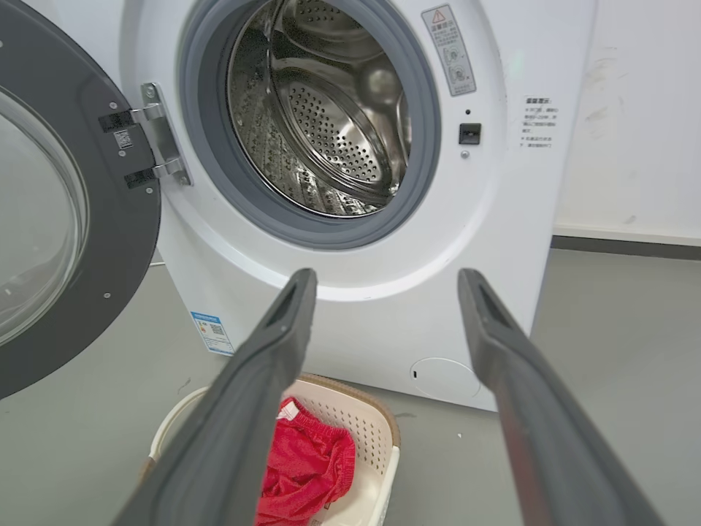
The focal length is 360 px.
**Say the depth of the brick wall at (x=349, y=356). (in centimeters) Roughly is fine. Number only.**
can't see any brick wall

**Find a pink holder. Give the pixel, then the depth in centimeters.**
not visible

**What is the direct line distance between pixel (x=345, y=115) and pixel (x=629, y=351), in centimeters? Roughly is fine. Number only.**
78

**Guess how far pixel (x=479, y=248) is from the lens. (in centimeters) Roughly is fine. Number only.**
43

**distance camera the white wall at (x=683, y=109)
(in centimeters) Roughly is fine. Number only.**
72

